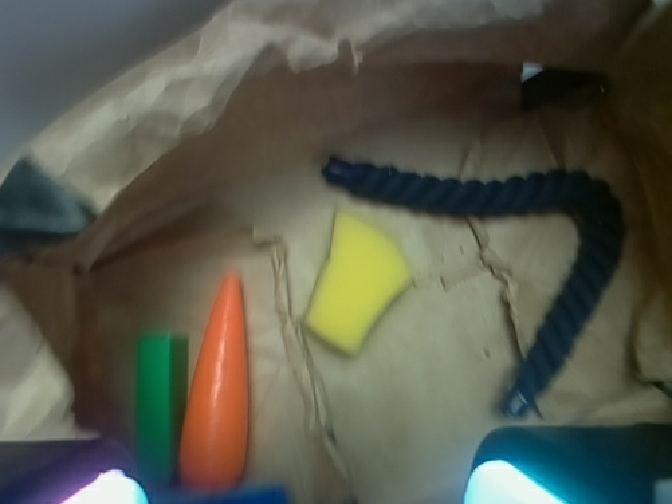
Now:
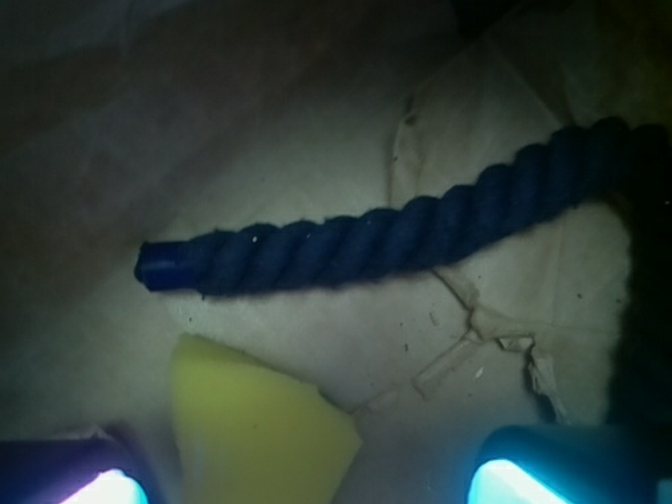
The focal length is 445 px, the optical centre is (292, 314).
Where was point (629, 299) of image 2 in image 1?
[570, 275]
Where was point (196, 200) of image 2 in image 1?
[361, 146]
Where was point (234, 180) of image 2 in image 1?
[383, 142]
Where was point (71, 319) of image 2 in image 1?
[276, 185]
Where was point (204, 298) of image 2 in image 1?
[349, 195]
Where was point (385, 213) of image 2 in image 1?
[455, 182]
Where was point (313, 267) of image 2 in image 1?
[414, 194]
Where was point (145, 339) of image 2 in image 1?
[309, 209]
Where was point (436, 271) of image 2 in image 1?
[471, 222]
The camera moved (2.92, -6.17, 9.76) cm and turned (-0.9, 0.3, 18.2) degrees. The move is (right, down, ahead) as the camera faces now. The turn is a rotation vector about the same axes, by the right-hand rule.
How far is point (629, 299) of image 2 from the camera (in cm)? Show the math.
In image 1: (570, 275)
Lens distortion: too large to triangulate
Depth ≈ 11.8 cm
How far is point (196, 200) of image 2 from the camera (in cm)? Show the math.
In image 1: (361, 146)
Lens distortion: small
Without the rotation = (361, 146) rotated by (0.9, -0.3, -18.2) degrees = (302, 125)
Parallax in x = 302 - 196 = 106 px
Pixels from centre = 302 - 292 = 10 px
Depth = (focal length · move right - pixels from centre · move ahead) / parallax = (445 · 2.92 - 10 · 9.76) / 106 = (1299.4 - 97.6) / 106 = 1201.8 / 106 = 11.3 cm
